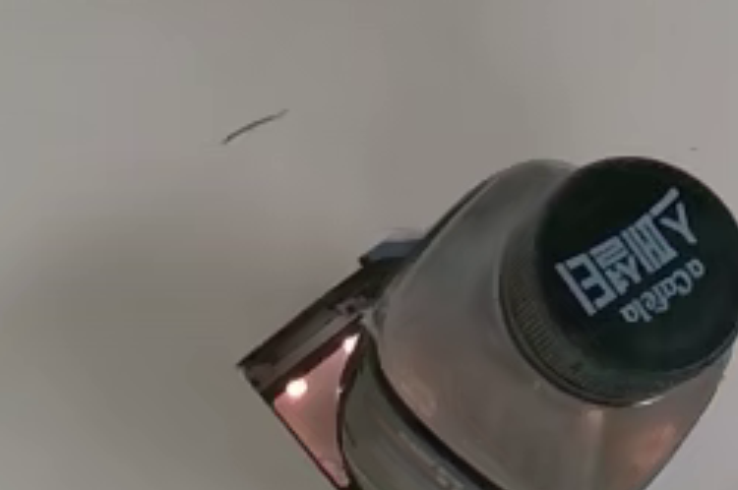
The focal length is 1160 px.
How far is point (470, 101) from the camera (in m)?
0.374
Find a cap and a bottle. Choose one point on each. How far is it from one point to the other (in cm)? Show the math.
Cap: pixel (630, 270), depth ≈ 18.4 cm
Bottle: pixel (544, 352), depth ≈ 18.7 cm
Offset in the image plane ≈ 1.9 cm
Depth offset = 18.7 - 18.4 = 0.3 cm
Distance = sqrt(offset in the image plane^2 + depth offset^2) = sqrt(1.9^2 + 0.3^2) = 1.9 cm
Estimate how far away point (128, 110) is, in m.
0.350
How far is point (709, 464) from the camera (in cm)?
35.8
